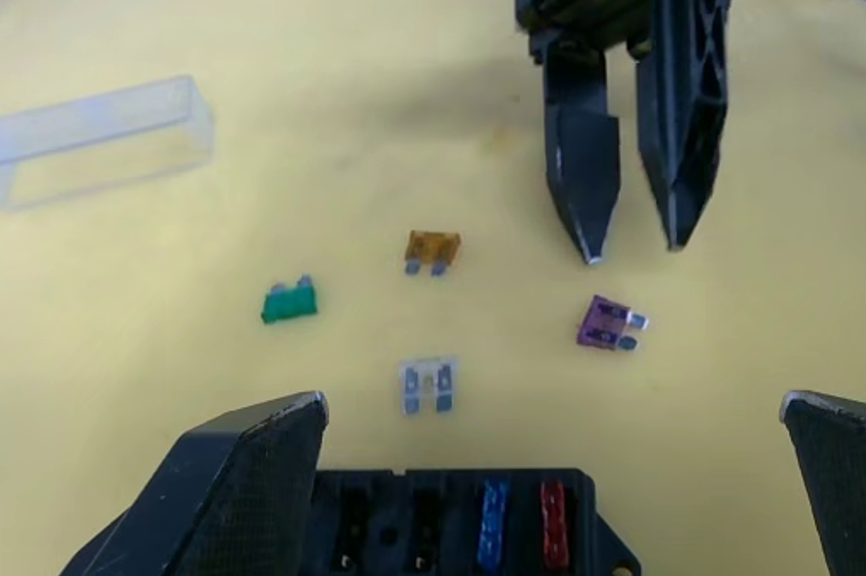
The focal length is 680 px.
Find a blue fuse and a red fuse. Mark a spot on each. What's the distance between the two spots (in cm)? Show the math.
Blue fuse: at (493, 515), depth ≈ 14.6 cm
Red fuse: at (551, 515), depth ≈ 14.3 cm
Gap across the image ≈ 1.2 cm
Depth gap = 14.6 − 14.3 = 0.3 cm
Straight-line distance = √(gap across the image² + depth gap²) = √(1.2² + 0.3²) = 1.2 cm
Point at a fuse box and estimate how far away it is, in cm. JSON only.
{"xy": [444, 575], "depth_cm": 14.4}
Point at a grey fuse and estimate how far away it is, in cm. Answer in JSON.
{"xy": [430, 384], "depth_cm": 21.1}
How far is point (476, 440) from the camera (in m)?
0.197
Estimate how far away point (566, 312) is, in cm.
22.2
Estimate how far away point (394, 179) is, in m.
0.280
